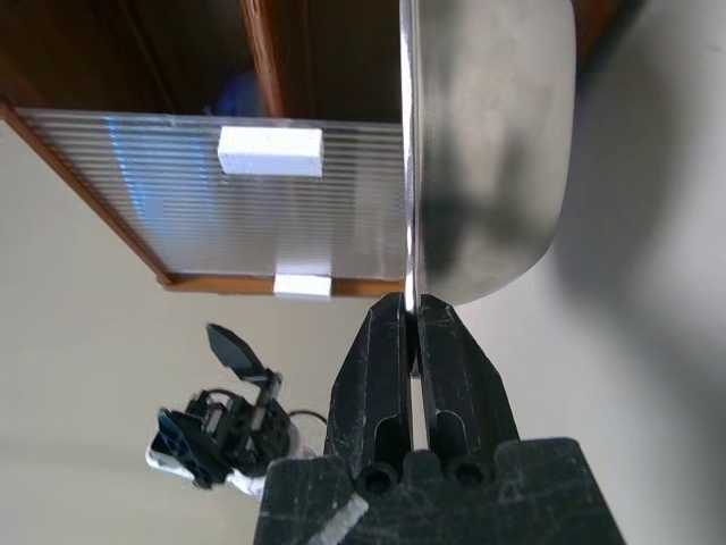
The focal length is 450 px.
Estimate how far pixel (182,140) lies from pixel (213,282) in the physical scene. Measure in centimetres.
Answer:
about 24.9 centimetres
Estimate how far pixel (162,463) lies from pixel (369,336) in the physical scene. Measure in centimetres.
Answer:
about 37.2 centimetres
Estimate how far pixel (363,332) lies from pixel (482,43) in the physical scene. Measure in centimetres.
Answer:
about 6.6 centimetres
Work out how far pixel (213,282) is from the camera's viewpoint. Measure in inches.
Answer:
about 21.3 inches
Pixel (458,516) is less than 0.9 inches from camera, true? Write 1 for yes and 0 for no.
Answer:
0
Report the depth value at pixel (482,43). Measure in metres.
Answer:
about 0.095 metres
